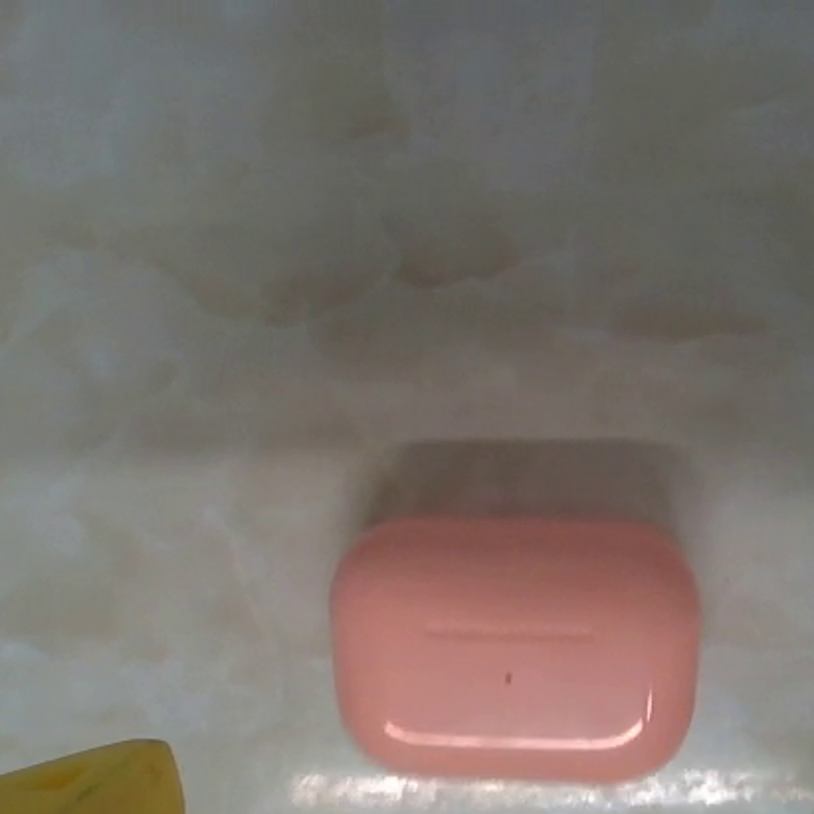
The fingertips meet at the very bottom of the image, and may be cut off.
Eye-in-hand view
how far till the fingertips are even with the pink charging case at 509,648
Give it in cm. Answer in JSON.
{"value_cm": 2.9}
